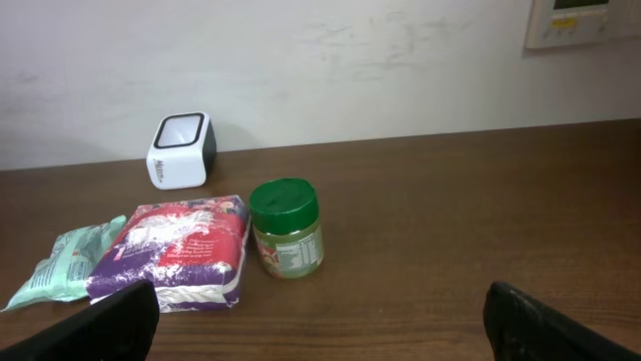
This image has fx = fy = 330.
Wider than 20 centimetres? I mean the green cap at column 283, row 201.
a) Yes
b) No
b
